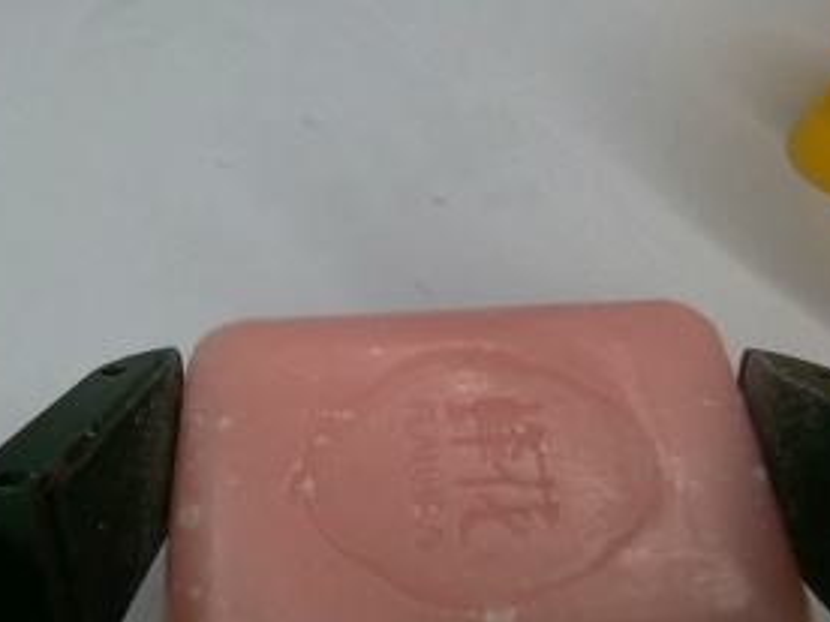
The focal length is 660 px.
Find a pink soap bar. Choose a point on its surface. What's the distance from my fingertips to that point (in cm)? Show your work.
Where the fingertips would meet: at (453, 398), depth ~ 11.2 cm
Pink soap bar: at (476, 530), depth ~ 6.8 cm
Ahead = object depth - fingertip depth = 6.8 - 11.2 = -4.4 cm
Right of the fingertips ~ -0.1 cm
Down from the fingertips ~ 1.1 cm
Straight-line distance = sqrt(ahead**2 + right**2 + down**2) = sqrt((-4.4)**2 + (-0.1)**2 + 1.1**2) = 4.5 cm
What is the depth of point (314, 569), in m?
0.076
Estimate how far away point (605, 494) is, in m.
0.070
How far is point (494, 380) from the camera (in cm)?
7.8
